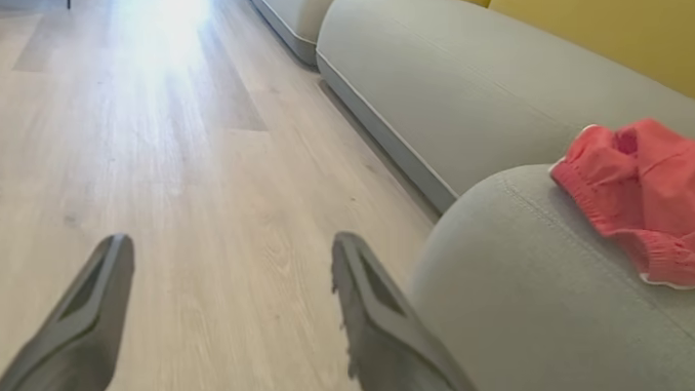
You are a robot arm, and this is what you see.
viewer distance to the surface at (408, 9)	144 cm
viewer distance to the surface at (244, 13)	248 cm
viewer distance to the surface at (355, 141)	147 cm
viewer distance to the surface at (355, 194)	121 cm
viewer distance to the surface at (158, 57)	168 cm
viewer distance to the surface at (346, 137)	148 cm
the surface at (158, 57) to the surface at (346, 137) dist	76 cm
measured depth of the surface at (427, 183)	118 cm
